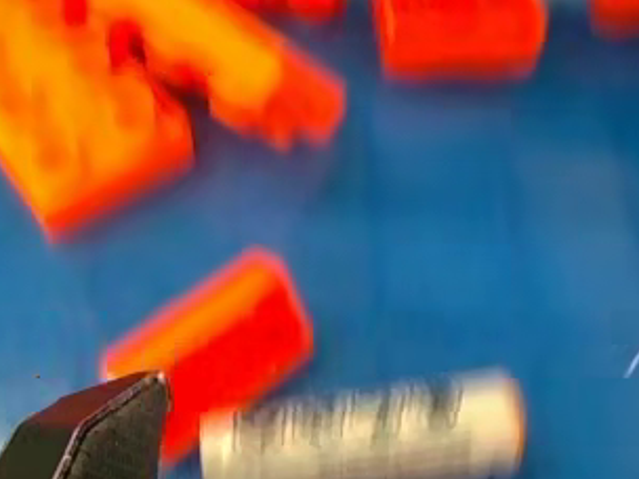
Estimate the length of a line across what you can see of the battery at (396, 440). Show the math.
True size ~ 5.2 cm
Edges: (202, 471), (526, 420)
Size in the image = sqrt((526 - 202)**2 + (471 - 420)**2) = 328 px
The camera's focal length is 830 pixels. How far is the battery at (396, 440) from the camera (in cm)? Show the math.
Depth = focal length * true size / size in the image = 830 * 5.2 / 328 = 13.2 cm
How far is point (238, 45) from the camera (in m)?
0.14
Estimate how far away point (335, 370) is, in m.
0.14
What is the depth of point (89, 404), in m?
0.08
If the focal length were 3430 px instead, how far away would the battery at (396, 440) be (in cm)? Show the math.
Depth = focal length * true size / size in the image = 3430 * 5.2 / 328 = 54.4 cm
